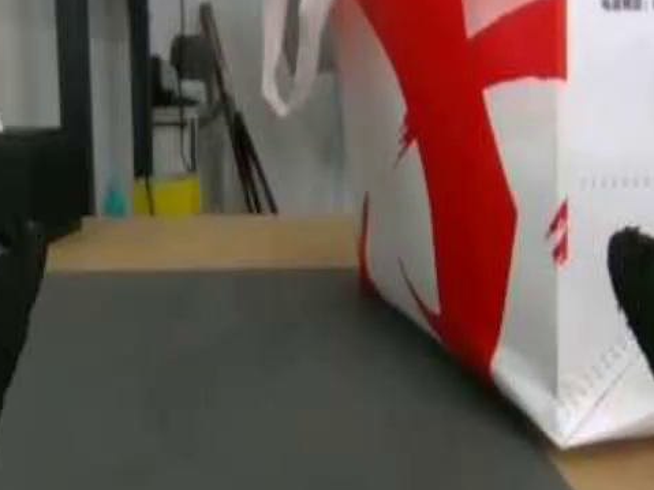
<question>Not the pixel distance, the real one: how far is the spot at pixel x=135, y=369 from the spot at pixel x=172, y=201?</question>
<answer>Around 69.5 centimeters, point to point.</answer>
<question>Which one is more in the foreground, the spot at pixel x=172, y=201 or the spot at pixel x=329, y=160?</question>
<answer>Looks like the spot at pixel x=172, y=201.</answer>
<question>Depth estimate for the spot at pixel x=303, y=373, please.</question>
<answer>Roughly 39.6 centimeters from the viewpoint.</answer>
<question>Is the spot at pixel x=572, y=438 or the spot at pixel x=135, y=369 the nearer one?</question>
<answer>The spot at pixel x=572, y=438 is nearer.</answer>
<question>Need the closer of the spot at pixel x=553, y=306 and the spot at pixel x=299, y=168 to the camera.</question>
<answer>The spot at pixel x=553, y=306 is closer.</answer>
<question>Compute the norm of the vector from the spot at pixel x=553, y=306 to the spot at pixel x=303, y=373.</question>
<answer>About 14.9 centimeters, straight-line.</answer>
